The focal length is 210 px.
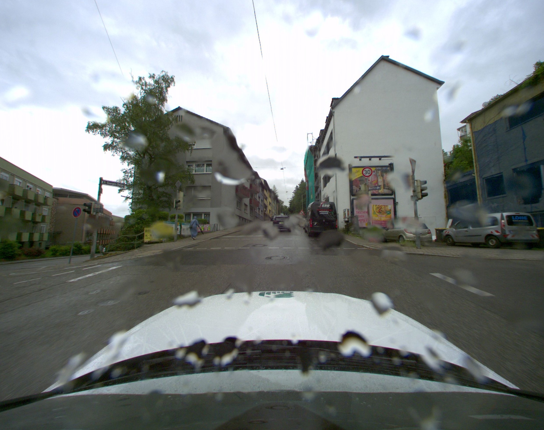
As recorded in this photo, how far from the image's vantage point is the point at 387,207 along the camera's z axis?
63.5ft

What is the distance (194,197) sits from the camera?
22.9 metres

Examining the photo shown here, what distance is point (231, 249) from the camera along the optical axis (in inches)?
383

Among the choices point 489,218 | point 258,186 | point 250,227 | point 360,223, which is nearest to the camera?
point 489,218

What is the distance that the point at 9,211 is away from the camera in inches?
965

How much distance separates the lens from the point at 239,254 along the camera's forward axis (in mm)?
8157

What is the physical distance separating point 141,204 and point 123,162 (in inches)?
147

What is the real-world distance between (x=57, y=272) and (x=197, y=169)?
698 inches

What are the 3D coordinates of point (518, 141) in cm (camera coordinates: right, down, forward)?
(1538, -455, 1306)

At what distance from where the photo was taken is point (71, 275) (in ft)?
20.2

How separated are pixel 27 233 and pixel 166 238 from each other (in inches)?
1146

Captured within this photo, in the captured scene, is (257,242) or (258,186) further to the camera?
(258,186)

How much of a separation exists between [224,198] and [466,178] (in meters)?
22.0

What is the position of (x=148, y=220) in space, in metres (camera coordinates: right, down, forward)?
(-7.82, 0.30, 13.46)

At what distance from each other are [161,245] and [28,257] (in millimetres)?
20840

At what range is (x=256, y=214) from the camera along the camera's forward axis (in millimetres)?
46588

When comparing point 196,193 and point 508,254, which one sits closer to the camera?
point 508,254

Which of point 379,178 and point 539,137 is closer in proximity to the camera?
point 539,137

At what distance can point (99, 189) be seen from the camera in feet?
33.9

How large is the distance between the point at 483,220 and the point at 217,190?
2068 cm

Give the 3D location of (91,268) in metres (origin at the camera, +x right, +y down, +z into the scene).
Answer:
(-5.81, 1.70, 6.85)

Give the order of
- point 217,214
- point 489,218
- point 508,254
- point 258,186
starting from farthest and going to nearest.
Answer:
point 258,186, point 217,214, point 489,218, point 508,254

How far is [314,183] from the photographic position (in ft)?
103
